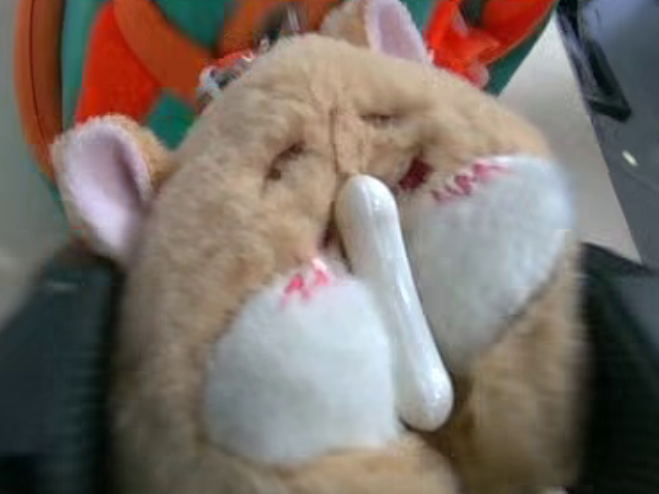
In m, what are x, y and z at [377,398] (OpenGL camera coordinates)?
(0.004, -0.014, -0.068)

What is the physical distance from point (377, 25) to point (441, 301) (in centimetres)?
4.6

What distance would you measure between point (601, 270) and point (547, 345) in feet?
0.043

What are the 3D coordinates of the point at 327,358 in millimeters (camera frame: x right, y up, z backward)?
(0, -10, -66)

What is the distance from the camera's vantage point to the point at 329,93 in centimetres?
8.2

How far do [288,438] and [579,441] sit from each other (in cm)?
3.1

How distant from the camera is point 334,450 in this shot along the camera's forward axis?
2.58 inches

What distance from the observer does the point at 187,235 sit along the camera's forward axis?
7.2 cm

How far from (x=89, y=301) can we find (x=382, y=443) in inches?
1.28

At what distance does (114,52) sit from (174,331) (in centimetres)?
9.5

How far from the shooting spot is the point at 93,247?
0.261ft

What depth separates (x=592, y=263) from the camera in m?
0.081

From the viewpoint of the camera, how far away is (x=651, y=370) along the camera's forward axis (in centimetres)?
6.7

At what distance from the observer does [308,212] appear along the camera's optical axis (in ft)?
0.248

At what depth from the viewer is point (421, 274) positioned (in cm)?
7.5

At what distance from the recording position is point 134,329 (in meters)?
0.071

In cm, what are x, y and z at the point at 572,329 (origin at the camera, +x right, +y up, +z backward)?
(2.5, -0.8, -7.4)
